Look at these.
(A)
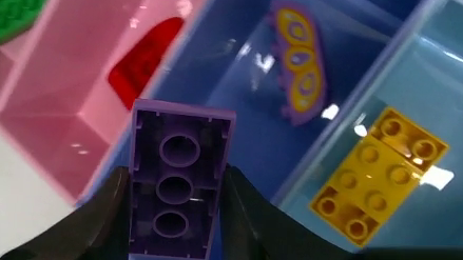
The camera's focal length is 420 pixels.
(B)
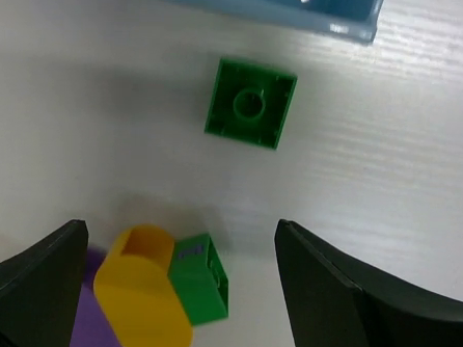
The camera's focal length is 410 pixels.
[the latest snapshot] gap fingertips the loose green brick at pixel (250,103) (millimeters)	60
